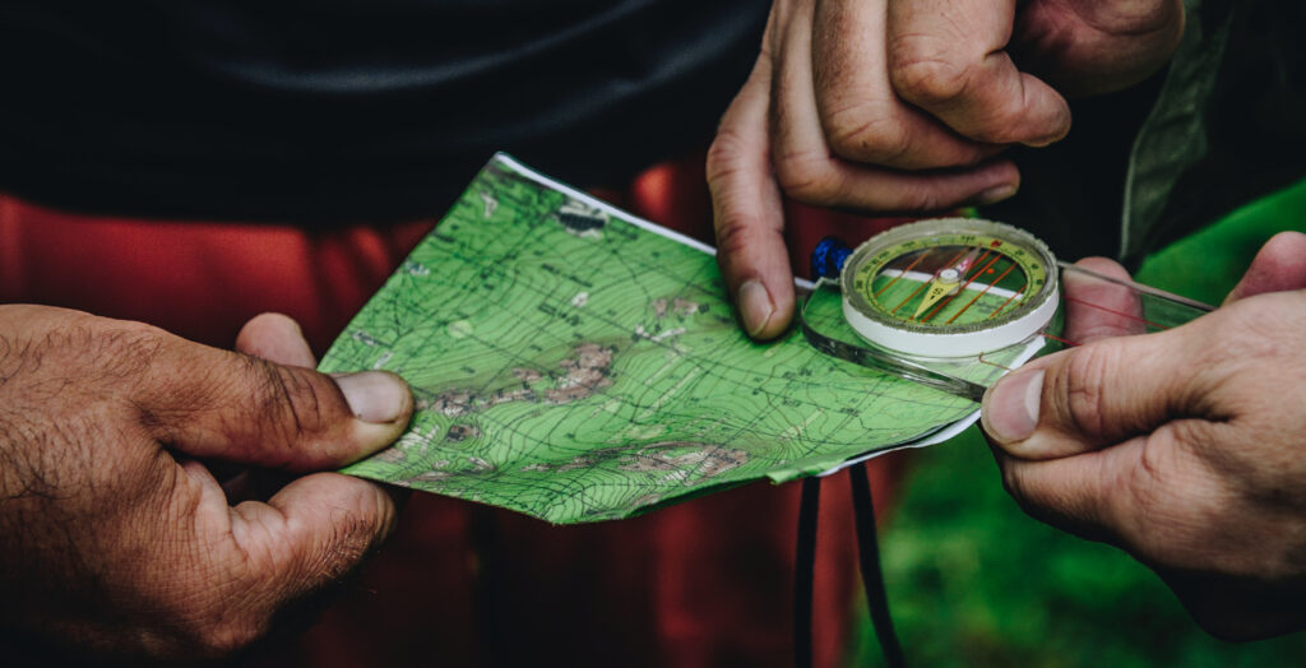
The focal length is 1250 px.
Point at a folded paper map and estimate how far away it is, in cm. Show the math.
Position in the image: (603, 365)
Opposite edges: (359, 318), (954, 432)
Apparent span = sqrt((954 - 359)^2 + (432 - 318)^2) = 606 px
Actual span: about 17.8 cm
Depth = focal length * actual span / apparent span = 1250 * 17.8 / 606 = 36.7 cm
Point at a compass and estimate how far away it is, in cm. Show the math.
Position in the image: (948, 286)
Opposite edges: (818, 268), (1055, 286)
Apparent span = sqrt((1055 - 818)^2 + (286 - 268)^2) = 238 px
Actual span: about 6.7 cm
Depth = focal length * actual span / apparent span = 1250 * 6.7 / 238 = 35.2 cm
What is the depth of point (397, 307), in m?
0.393
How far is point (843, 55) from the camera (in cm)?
35.3
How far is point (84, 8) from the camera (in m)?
0.363
